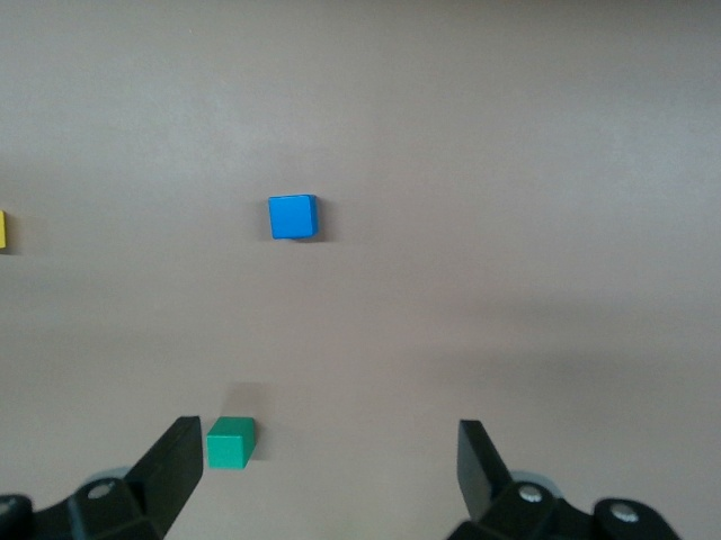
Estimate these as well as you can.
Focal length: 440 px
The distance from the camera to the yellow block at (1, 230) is 0.57 metres.
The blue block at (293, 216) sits 0.51 metres from the camera.
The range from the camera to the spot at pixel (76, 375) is 0.61 metres.
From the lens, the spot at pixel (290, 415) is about 0.61 metres away.
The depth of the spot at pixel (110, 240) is 0.58 metres.
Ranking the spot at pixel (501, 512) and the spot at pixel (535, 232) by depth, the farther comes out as the spot at pixel (535, 232).
